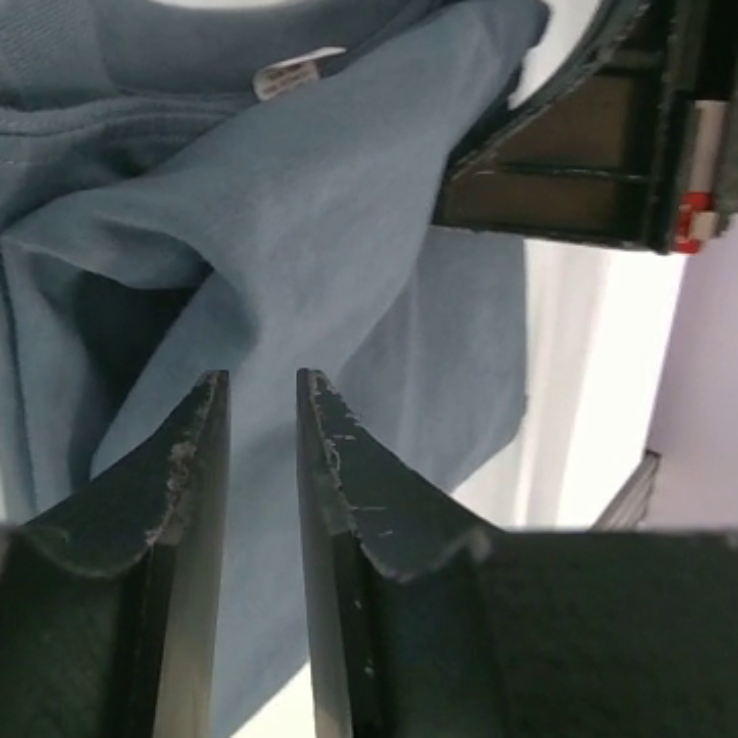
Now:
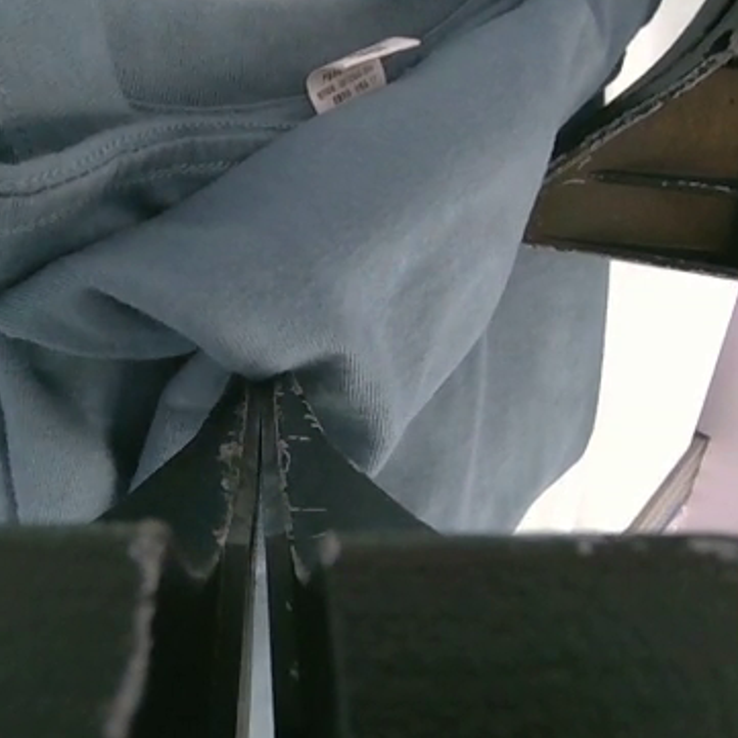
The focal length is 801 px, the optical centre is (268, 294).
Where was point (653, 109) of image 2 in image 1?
[542, 110]
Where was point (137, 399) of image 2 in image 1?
[119, 322]
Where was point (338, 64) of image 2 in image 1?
[279, 65]
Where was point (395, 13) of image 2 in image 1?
[325, 28]
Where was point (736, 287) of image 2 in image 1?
[673, 307]
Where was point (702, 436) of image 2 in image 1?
[653, 454]
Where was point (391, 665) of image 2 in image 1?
on the gripper
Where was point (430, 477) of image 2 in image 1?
[369, 419]
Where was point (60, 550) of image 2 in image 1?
on the gripper
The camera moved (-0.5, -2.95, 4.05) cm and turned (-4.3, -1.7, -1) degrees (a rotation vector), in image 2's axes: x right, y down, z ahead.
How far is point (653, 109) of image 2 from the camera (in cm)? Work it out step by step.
In image 1: (542, 110)
Lens distortion: small
With the camera's turn undone = (542, 110) rotated by (4.3, 1.7, 1) degrees = (579, 48)
Parallax in x = 579 - 653 = -74 px
Pixels from centre = 579 - 268 = 311 px
Depth = (focal length * move right - pixels from centre * move ahead) / parallax = (801 * (-0.5) - 311 * 4.05) / (-74) = (-400.5 - 1259.55) / (-74) = -1660.05 / (-74) = 22.4 cm
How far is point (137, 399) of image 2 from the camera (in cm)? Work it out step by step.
In image 1: (119, 322)
Lens distortion: small
With the camera's turn undone = (119, 322) rotated by (4.3, 1.7, 1) degrees = (143, 259)
Parallax in y = 259 - 399 = -140 px
Pixels from centre = 259 - 294 = -35 px
Depth = (focal length * move down - pixels from centre * move ahead) / parallax = (801 * (-2.95) - (-35) * 4.05) / (-140) = (-2362.95 - (-141.75)) / (-140) = -2221.2 / (-140) = 15.9 cm
